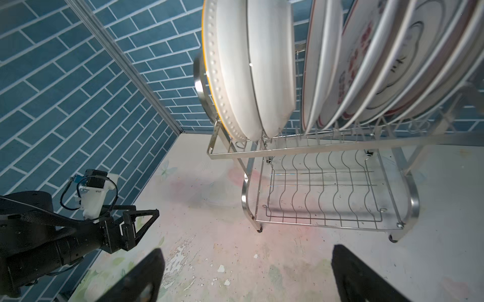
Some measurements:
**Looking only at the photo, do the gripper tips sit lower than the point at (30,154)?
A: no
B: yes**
B

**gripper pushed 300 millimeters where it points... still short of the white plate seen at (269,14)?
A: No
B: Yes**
A

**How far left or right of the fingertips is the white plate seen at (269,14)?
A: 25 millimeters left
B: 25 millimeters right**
B

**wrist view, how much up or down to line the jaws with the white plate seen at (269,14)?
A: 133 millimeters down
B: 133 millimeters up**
B

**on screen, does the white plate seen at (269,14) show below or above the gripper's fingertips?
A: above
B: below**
A

